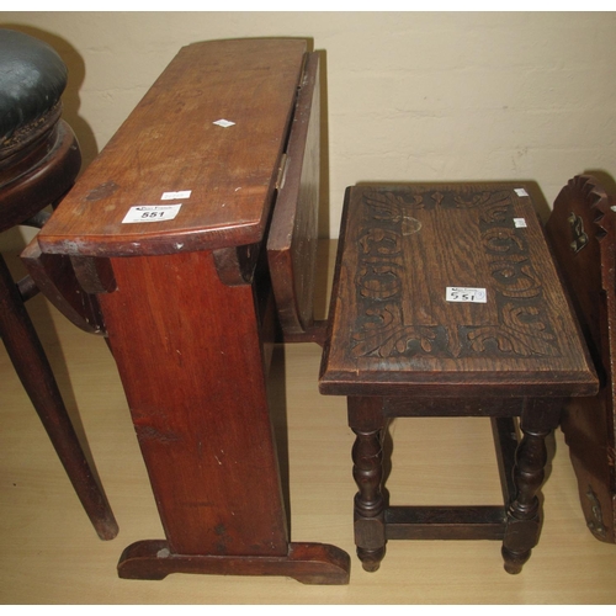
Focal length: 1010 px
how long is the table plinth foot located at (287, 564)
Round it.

0.3 m

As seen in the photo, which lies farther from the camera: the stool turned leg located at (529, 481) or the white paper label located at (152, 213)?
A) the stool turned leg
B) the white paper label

A) the stool turned leg

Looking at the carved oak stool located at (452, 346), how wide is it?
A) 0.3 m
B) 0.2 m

A) 0.3 m

